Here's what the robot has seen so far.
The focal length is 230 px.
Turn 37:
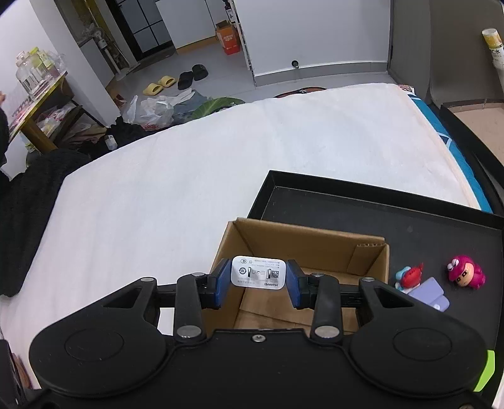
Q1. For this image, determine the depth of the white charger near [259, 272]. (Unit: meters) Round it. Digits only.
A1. 0.13

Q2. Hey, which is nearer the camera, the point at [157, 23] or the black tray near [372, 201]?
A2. black tray near [372, 201]

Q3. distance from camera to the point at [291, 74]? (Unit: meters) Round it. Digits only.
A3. 1.25

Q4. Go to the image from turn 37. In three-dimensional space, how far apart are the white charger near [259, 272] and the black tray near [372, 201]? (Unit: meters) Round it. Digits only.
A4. 0.24

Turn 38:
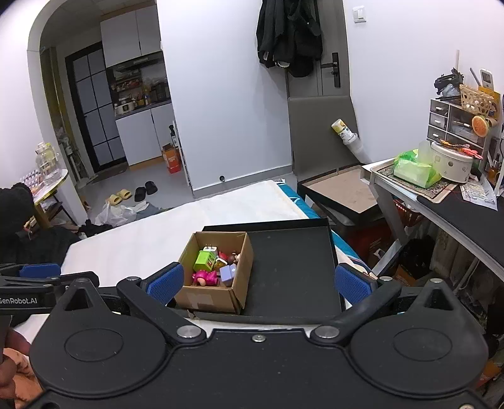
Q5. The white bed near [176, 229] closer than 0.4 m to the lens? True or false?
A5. False.

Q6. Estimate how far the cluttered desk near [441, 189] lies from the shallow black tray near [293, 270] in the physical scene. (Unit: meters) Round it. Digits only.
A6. 0.41

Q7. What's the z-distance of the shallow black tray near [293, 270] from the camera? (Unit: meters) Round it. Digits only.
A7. 0.58

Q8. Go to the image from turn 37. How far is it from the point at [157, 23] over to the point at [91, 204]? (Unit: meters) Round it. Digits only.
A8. 2.79

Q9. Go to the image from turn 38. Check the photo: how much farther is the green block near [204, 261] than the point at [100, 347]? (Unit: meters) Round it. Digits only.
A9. 0.53

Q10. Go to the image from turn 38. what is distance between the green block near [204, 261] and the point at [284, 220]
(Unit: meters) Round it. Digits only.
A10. 0.27

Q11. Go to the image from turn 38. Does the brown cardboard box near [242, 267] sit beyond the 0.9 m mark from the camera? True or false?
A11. False.

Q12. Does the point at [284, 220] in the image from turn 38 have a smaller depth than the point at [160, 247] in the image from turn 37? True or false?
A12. False.

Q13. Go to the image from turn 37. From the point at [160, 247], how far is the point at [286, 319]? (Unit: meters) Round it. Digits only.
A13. 0.22

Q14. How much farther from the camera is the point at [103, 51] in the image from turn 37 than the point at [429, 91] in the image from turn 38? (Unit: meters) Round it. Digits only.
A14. 1.21

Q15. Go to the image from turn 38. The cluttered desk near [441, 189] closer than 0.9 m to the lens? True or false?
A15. True.

